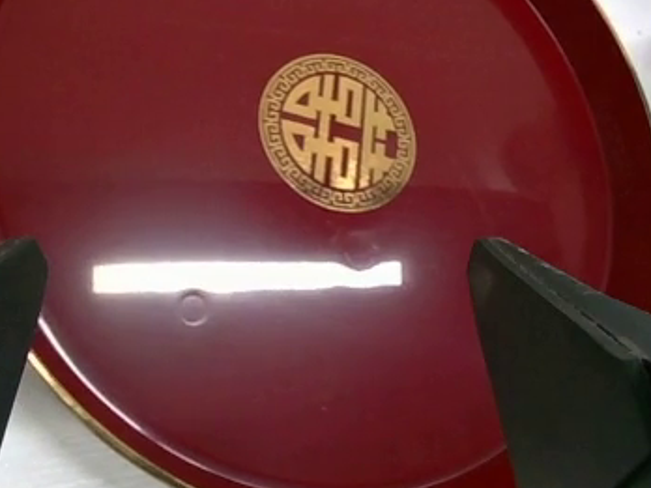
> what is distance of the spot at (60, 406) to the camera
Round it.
Maybe 24 cm.
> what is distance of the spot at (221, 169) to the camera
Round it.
Maybe 27 cm.
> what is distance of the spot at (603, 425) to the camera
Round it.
Maybe 10 cm.
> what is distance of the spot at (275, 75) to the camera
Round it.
Maybe 29 cm.
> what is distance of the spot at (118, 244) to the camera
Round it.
Maybe 25 cm.
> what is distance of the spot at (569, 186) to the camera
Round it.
Maybe 34 cm.
